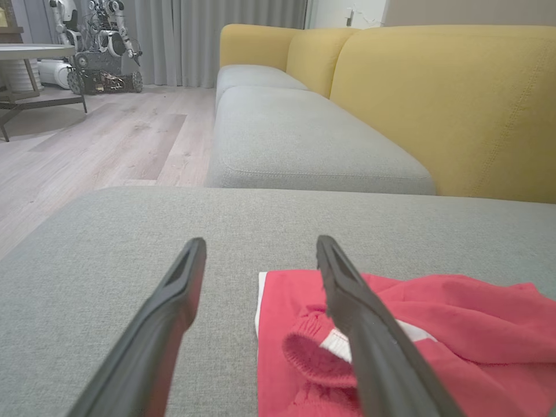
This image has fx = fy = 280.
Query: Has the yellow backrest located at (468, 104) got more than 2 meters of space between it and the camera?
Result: no
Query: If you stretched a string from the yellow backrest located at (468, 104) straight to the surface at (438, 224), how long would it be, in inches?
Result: 18.2 inches
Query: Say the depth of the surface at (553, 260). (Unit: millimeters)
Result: 366 millimeters
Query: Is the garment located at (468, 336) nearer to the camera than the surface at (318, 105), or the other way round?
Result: the garment located at (468, 336)
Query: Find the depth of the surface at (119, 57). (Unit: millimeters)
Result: 2869 millimeters
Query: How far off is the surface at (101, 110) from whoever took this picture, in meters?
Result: 2.204 meters
